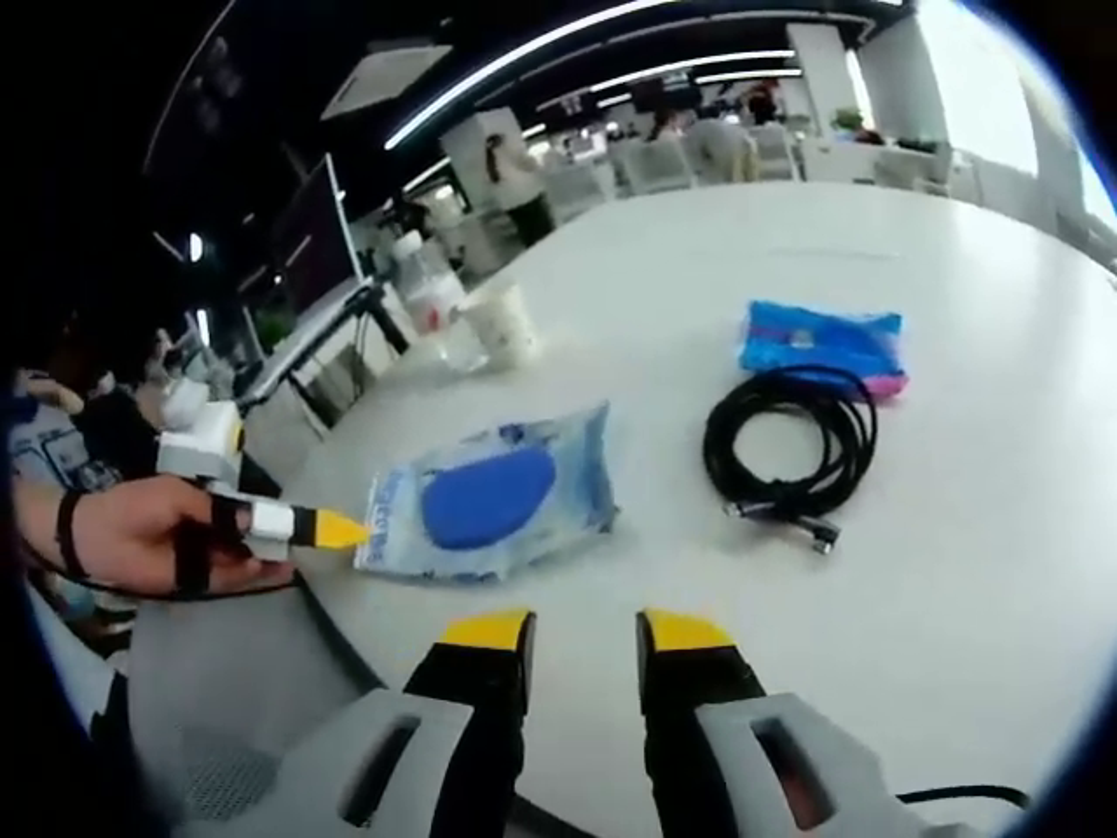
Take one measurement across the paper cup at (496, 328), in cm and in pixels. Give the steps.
True span ≈ 5.4 cm
Edges: (479, 338), (526, 312)
Apparent span = √((526 - 479)² + (338 - 312)²) = 54 px
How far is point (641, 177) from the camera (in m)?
2.326
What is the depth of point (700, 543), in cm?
17.8
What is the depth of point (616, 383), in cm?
30.1
